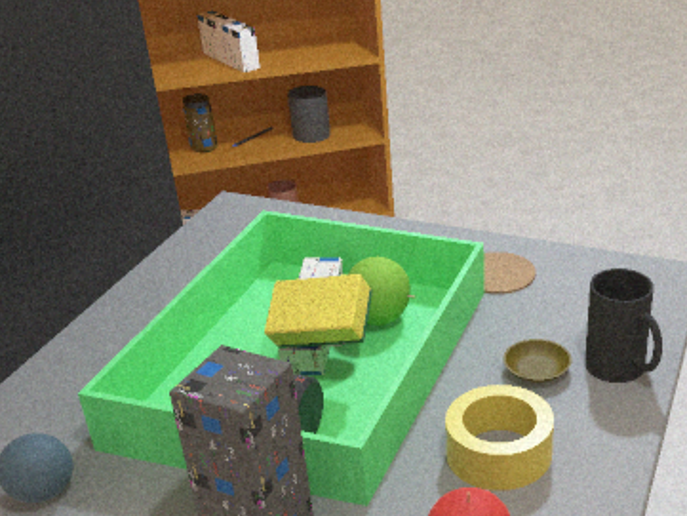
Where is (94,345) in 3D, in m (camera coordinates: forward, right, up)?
(1.263, -0.288, -0.106)

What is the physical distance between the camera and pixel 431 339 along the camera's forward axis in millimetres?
1103

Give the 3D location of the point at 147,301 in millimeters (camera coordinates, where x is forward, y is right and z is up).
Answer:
(1338, -241, -58)

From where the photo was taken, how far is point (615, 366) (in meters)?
1.10

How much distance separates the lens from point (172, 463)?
3.476 feet

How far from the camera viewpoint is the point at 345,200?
8.660 feet

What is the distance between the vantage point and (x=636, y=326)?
3.515ft

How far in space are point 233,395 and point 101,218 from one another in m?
0.70

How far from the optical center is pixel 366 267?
3.964ft

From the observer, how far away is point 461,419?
3.303 ft

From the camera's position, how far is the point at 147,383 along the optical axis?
115.5 centimetres

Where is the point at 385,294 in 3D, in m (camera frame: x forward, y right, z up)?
(1.195, 0.050, -0.043)

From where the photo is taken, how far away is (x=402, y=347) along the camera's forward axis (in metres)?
1.20

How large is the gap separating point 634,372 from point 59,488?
608 mm
